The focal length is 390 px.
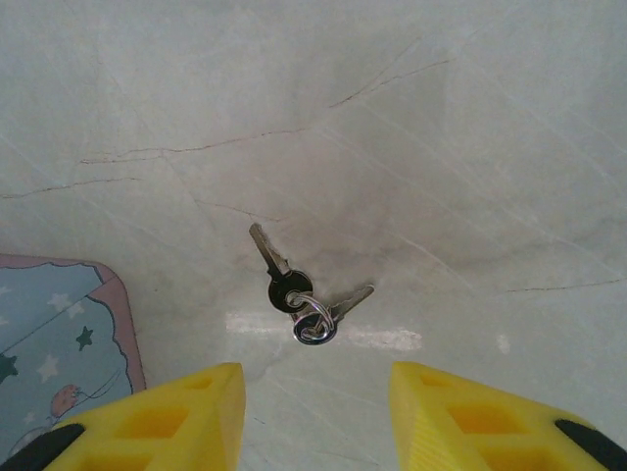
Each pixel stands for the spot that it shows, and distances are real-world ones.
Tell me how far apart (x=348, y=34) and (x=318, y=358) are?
99mm

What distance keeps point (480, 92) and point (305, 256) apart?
65 millimetres

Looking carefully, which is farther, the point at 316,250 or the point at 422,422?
the point at 316,250

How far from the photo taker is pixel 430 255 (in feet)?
0.366

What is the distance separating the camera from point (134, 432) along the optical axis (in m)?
0.070

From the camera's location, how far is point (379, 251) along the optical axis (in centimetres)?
11.4

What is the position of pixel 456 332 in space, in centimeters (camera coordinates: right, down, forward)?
(4.5, 2.9, 11.9)

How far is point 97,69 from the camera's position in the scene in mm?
110

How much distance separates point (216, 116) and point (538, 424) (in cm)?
10.2

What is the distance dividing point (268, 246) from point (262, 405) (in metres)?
0.065

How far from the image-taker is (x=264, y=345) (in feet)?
0.439

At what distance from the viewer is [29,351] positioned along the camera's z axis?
0.098 meters

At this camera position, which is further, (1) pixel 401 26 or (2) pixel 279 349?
(2) pixel 279 349

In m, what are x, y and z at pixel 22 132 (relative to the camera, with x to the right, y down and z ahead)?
(-0.092, -0.033, 0.122)

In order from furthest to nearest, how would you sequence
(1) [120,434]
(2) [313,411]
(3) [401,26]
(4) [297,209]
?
(2) [313,411]
(4) [297,209]
(3) [401,26]
(1) [120,434]

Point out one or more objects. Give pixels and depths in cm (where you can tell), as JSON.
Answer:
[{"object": "small ring", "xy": [313, 326]}, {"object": "key", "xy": [279, 270], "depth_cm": 12.1}]

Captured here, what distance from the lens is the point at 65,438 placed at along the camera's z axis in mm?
61

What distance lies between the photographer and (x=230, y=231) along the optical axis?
0.395ft
